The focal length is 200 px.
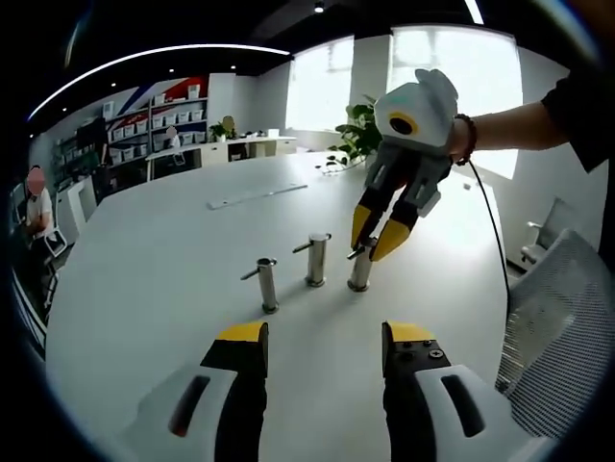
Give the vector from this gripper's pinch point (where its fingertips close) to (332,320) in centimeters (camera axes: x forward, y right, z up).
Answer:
(8.5, 0.9, -3.1)

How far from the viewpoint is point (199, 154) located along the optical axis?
2324 millimetres

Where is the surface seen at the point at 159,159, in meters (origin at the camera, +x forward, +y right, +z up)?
(2.694, -2.996, 1.396)

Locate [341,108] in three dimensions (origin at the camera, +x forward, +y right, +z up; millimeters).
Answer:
(2862, 343, 2063)

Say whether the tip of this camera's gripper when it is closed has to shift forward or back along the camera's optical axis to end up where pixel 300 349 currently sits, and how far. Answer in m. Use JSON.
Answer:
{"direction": "forward", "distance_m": 0.051}

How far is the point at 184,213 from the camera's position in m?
0.396

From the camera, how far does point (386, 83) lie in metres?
2.056

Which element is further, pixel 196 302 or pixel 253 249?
pixel 253 249

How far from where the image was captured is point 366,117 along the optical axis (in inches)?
30.47

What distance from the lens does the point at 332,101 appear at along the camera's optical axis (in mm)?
2937

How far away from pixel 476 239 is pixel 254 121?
227.26 inches

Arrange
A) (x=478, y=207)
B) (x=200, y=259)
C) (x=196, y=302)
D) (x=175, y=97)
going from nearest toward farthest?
(x=196, y=302) → (x=200, y=259) → (x=478, y=207) → (x=175, y=97)

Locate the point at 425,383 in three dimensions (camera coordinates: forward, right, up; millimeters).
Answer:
(49, 36, -51)

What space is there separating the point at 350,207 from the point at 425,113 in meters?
0.346

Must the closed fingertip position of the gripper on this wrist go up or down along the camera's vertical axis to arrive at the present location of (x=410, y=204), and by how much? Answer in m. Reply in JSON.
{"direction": "up", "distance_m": 0.088}

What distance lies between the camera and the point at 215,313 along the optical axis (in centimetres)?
18.9

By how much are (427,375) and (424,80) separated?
208 mm

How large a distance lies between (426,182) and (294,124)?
168.32 inches

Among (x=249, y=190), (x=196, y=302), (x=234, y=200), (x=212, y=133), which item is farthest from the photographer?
(x=212, y=133)

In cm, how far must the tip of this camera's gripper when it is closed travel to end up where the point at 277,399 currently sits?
8.2

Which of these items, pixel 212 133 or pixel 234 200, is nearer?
pixel 234 200

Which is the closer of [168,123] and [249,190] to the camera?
[249,190]

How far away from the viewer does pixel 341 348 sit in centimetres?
17.0

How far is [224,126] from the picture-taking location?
2.663 m

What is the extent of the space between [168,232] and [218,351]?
36.5 cm

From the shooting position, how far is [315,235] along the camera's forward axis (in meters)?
0.222

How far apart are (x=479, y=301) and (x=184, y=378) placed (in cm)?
33.0
